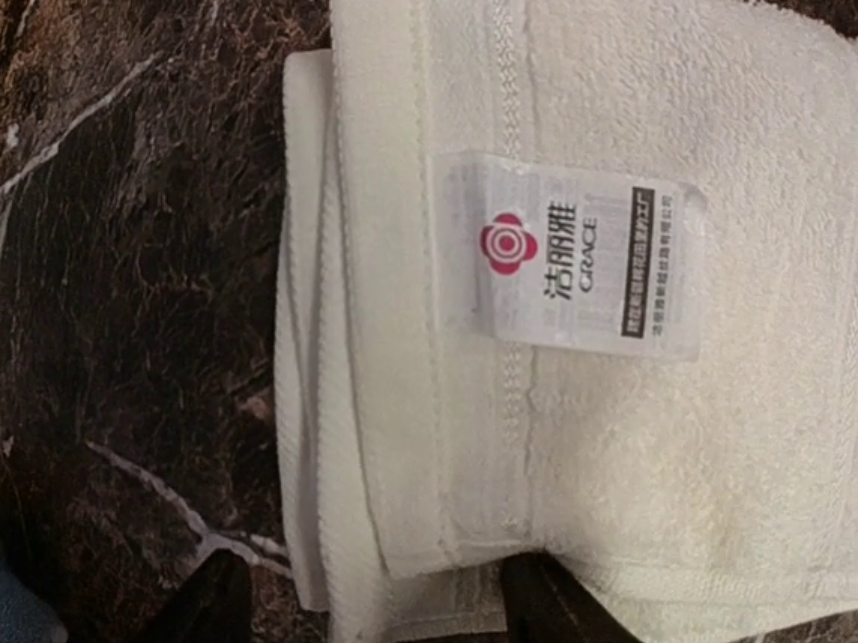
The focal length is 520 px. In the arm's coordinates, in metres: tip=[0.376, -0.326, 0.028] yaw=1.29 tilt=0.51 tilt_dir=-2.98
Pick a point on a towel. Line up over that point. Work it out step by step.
Towel: pixel (447, 448)
Going straight down, the gripper lands at: (386, 557)
Offset right in the picture ≈ 0.013 m
Offset up in the picture ≈ 0.024 m
Picture right, in the arm's axes = (cos(yaw), sin(yaw)) = (cos(1.29), sin(1.29)) = (0.277, 0.961)
Picture up, in the arm's axes = (-sin(yaw), cos(yaw)) = (-0.961, 0.277)
Move = offset right * picture right + offset up * picture up = 0.013 * (0.277, 0.961) + 0.024 * (-0.961, 0.277) = (-0.019, 0.019) m
Target = tip + move = (0.376, -0.326) + (-0.019, 0.019) = (0.357, -0.307) m
Distance to move = sqrt((-0.019)^2 + 0.019^2) = 0.027 m
Lined up before the move (within 0.02 m)? 0.027 >= 0.02, so no
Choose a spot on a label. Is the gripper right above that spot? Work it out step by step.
Label: pixel (556, 256)
Going straight down, the gripper lands at: (386, 557)
Offset right in the picture ≈ 0.034 m
Offset up in the picture ≈ 0.061 m
Picture right, in the arm's axes = (cos(yaw), sin(yaw)) = (cos(1.29), sin(1.29)) = (0.277, 0.961)
Picture up, in the arm's axes = (-sin(yaw), cos(yaw)) = (-0.961, 0.277)
Move = offset right * picture right + offset up * picture up = 0.034 * (0.277, 0.961) + 0.061 * (-0.961, 0.277) = (-0.049, 0.050) m
Target = tip + move = (0.376, -0.326) + (-0.049, 0.050) = (0.327, -0.276) m
Distance to move = sqrt((-0.049)^2 + 0.050^2) = 0.070 m
Lined up (within 0.02 m)? 0.070 >= 0.02, so no
